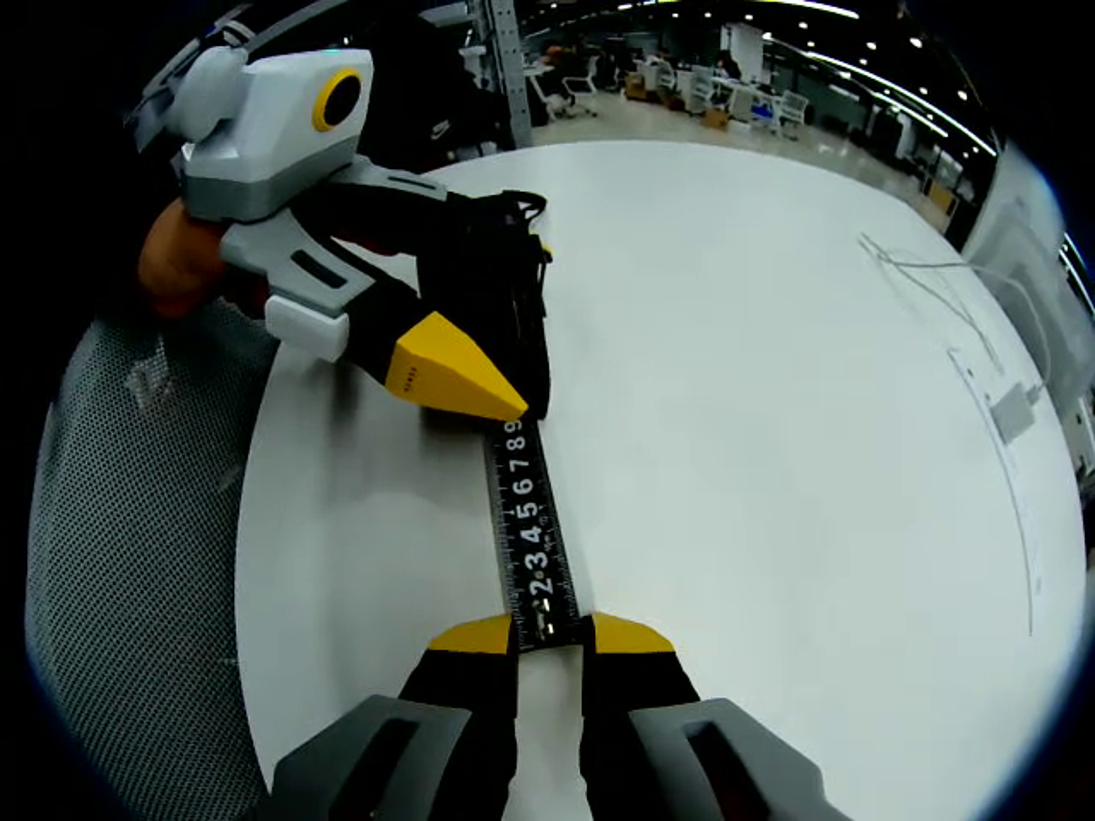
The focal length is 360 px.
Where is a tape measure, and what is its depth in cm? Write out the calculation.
Position in the image: (538, 582)
Endpoints: (497, 543), (559, 529)
Size in the image = sqrt((559 - 497)^2 + (543 - 529)^2) = 64 px
Real size ≈ 2.1 cm
Distance = focal length * real size / size in the image = 360 * 2.1 / 64 = 11.8 cm
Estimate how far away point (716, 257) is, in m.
0.21
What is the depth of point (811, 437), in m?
0.15
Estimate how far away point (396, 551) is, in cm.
13.9
